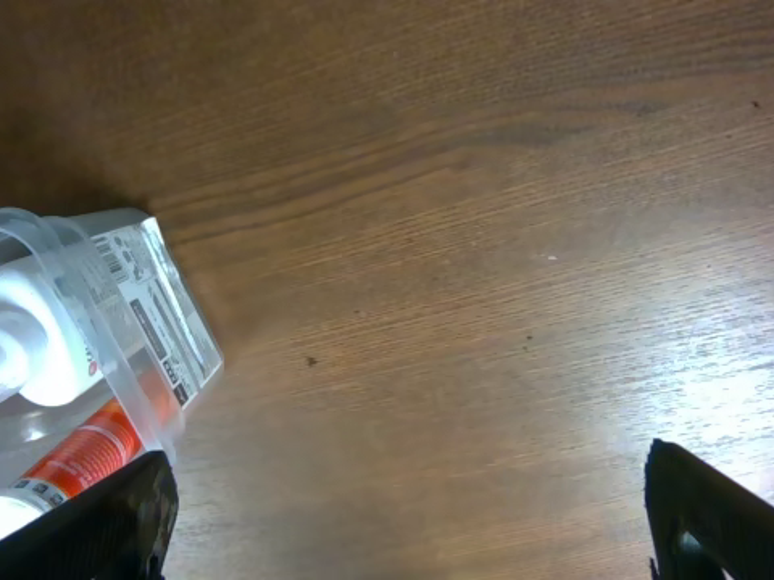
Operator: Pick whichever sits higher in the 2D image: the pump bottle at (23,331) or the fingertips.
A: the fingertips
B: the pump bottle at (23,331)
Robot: B
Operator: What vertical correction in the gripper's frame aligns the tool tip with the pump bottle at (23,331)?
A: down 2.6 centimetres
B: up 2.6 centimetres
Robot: A
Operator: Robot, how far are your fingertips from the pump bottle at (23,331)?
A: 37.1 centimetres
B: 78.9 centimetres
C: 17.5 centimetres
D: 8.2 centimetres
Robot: C
